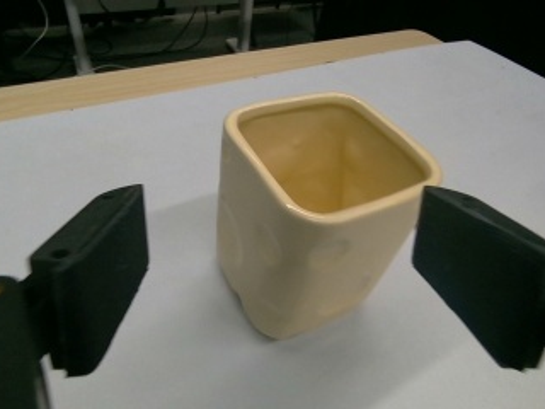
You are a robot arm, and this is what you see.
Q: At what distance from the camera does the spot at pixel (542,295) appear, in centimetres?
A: Maybe 7.0 centimetres.
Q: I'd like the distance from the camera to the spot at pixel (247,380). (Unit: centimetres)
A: 19.9 centimetres.
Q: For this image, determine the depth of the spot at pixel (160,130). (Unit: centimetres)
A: It's roughly 33.4 centimetres from the lens.
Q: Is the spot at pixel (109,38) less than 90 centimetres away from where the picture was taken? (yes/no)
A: no
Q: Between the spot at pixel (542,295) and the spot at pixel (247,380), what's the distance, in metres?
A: Straight line: 0.164 metres.
